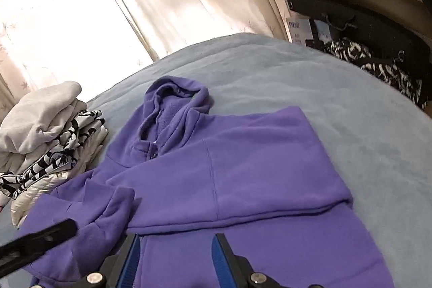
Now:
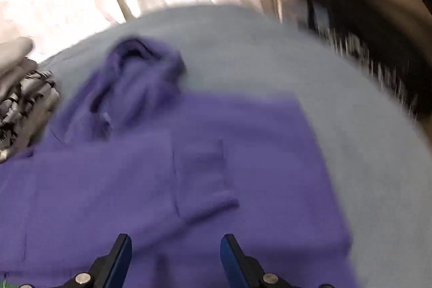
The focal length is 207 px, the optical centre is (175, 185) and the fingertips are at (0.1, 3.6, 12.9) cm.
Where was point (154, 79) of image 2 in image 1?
[189, 111]
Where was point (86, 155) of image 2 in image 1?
[140, 171]
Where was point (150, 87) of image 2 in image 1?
[187, 118]
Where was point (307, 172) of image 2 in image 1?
[311, 158]
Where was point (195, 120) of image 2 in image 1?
[224, 136]
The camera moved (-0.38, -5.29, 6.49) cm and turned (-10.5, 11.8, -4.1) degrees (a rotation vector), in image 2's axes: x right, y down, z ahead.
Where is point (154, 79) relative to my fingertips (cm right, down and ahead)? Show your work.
Same point in image 1: (189, 111)
Lens distortion: too large to triangulate
Depth ≈ 28.5 cm
Right of the camera ≈ -3.3 cm
Down from the camera ≈ -16.1 cm
Offset = (right, down, depth) − fingertips = (-3.3, -16.1, 28.5) − (0.1, 3.6, 12.9) = (-3.4, -19.7, 15.6) cm
Would closing now pinch that exact spot? no
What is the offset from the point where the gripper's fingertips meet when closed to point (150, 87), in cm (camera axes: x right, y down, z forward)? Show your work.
Same point in image 1: (187, 118)
Lens distortion: too large to triangulate
Depth ≈ 28.0 cm
Right of the camera ≈ -3.7 cm
Down from the camera ≈ -14.4 cm
Offset = (right, down, depth) − fingertips = (-3.7, -14.4, 28.0) − (0.1, 3.6, 12.9) = (-3.8, -18.0, 15.1) cm
Would closing now pinch that exact spot? no
